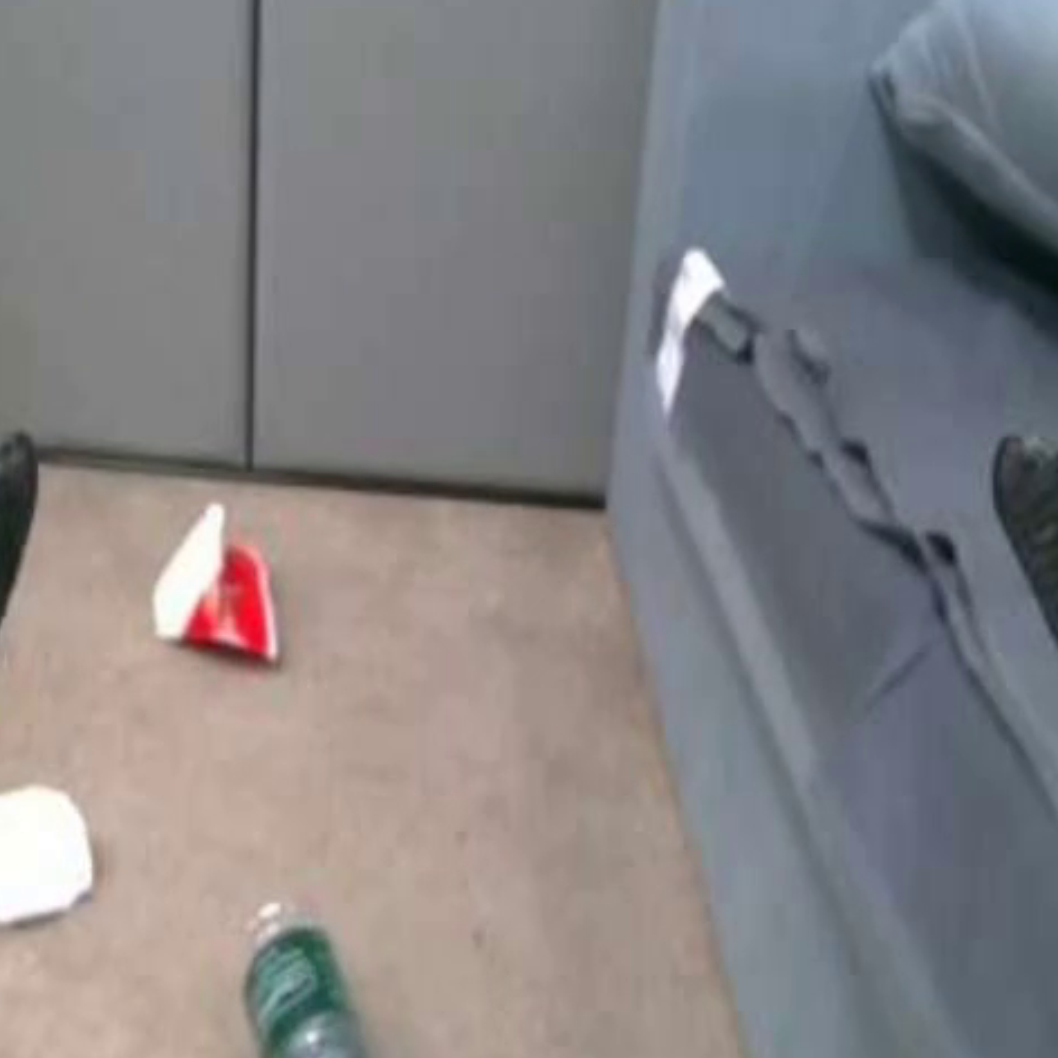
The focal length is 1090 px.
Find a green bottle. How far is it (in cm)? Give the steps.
Position in the image: (305, 1021)
Edge pixels: (256, 1048), (360, 1021)
Size in pixels = sqrt((360 - 256)**2 + (1048 - 1021)**2) = 107 px
True size ~ 5.9 cm
Depth = focal length * true size / size in pixels = 1090 * 5.9 / 107 = 60.1 cm
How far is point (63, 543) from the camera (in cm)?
108.7
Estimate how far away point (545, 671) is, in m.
0.98
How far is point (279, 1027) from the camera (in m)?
0.60
